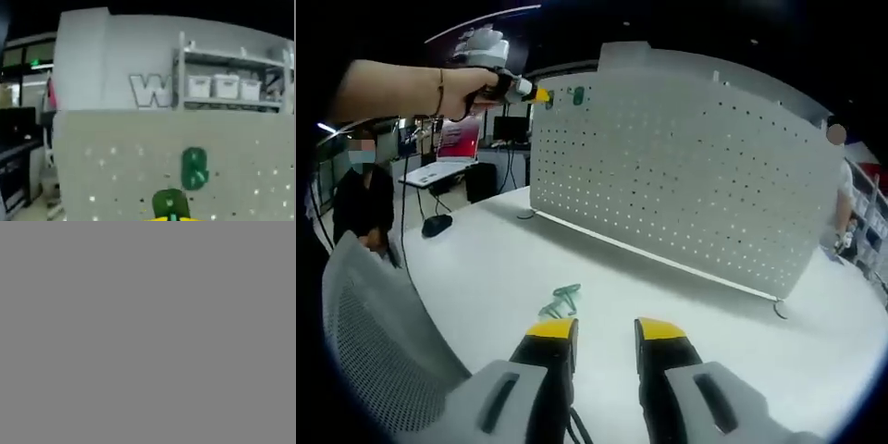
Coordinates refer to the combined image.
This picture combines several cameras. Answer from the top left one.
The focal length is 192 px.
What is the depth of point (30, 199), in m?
1.766
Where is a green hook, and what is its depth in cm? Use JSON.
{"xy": [171, 203], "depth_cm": 11.9}
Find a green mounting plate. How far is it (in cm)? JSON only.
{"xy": [194, 168], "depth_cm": 18.5}
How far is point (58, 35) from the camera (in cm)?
223.0
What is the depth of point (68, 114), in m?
0.167
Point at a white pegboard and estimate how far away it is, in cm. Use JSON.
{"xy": [259, 179], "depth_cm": 19.6}
